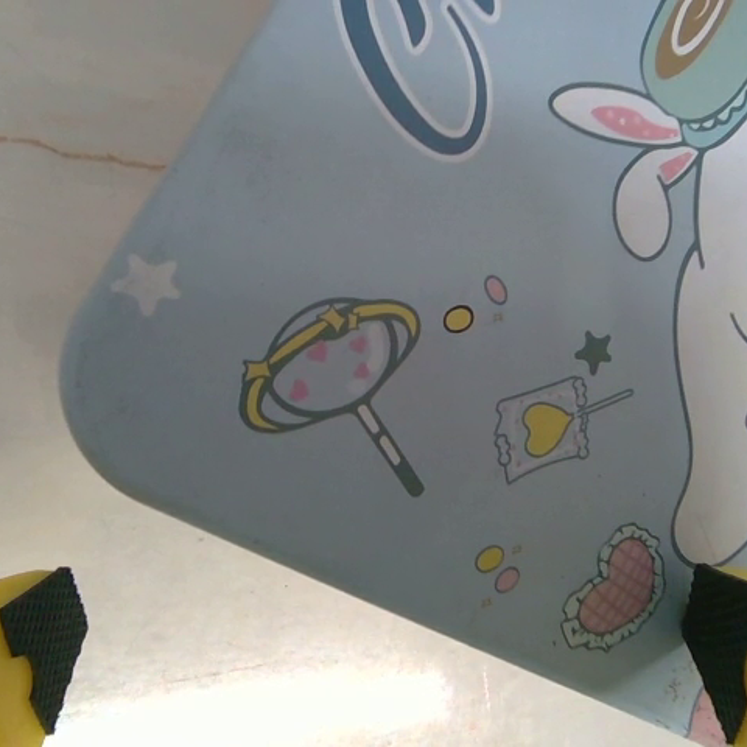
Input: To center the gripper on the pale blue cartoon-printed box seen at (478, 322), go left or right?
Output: right
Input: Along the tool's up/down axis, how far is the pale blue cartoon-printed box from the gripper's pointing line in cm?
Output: up 3.8
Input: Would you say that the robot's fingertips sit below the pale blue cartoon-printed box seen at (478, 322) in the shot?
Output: yes
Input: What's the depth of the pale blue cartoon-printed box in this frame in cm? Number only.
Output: 9.4
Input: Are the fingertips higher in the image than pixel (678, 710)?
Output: yes
